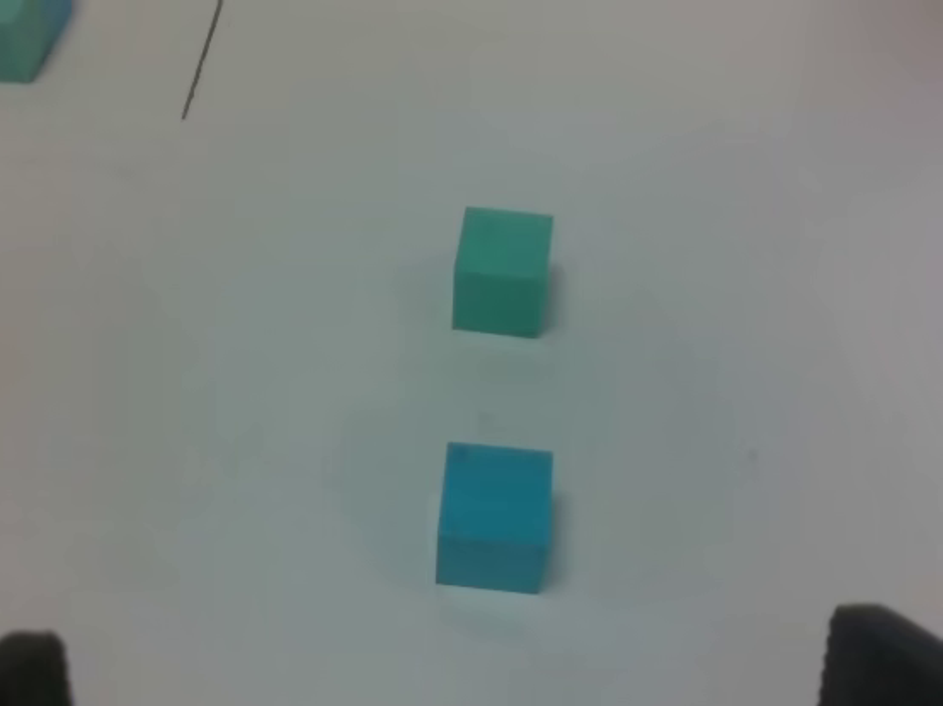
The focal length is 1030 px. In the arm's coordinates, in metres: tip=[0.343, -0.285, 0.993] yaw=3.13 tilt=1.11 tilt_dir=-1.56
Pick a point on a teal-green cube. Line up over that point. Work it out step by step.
Teal-green cube: pixel (504, 267)
Where the gripper would land: below the picture
Offset right in the picture: about 0.046 m
Offset up in the picture: about 0.296 m
Picture right, in the arm's axes = (cos(yaw), sin(yaw)) = (cos(3.13), sin(3.13)) = (-1.000, 0.012)
Picture up, in the arm's axes = (-sin(yaw), cos(yaw)) = (-0.012, -1.000)
Move = offset right * picture right + offset up * picture up = 0.046 * (-1.000, 0.012) + 0.296 * (-0.012, -1.000) = (-0.050, -0.295) m
New position = tip + move = (0.343, -0.285) + (-0.050, -0.295) = (0.293, -0.580) m
Length of the move = sqrt((-0.050)^2 + (-0.295)^2) = 0.299 m
Already lined up (within 0.02 m)? 0.299 >= 0.02, so no
